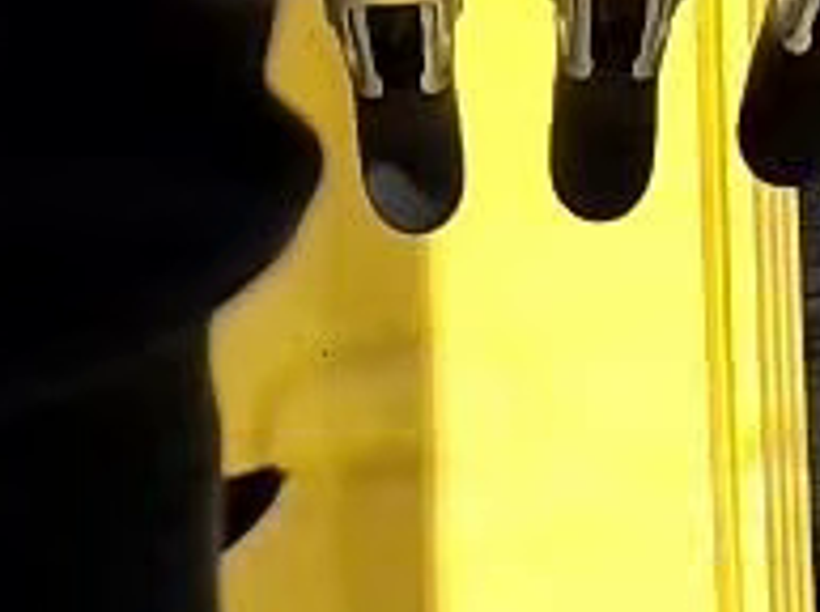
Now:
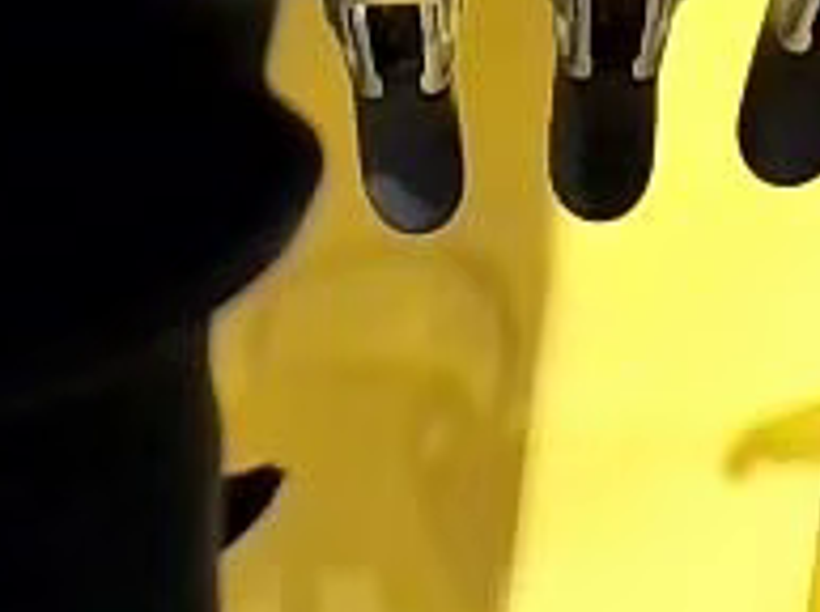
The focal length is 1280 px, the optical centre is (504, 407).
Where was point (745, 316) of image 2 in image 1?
[620, 413]
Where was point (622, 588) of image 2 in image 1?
out of view
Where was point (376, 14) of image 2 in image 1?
on the gripper
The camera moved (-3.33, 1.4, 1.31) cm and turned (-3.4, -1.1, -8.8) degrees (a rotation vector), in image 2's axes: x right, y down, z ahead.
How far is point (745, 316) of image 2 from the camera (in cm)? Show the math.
Same point in image 1: (620, 413)
Lens distortion: small
With the camera's turn undone = (620, 413) rotated by (3.4, 1.1, 8.8) degrees = (648, 357)
Parallax in x = 648 - 745 = -97 px
Pixels from centre = 648 - 504 = 144 px
Depth = (focal length × move right - pixels from centre × move ahead) / parallax = (1280 × (-3.33) - 144 × 1.31) / (-97) = (-4262.4 - 188.64) / (-97) = -4451.04 / (-97) = 45.9 cm
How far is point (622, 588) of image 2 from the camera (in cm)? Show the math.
Same point in image 1: out of view, so can't triangulate
Estimated depth ≈ 48.3 cm
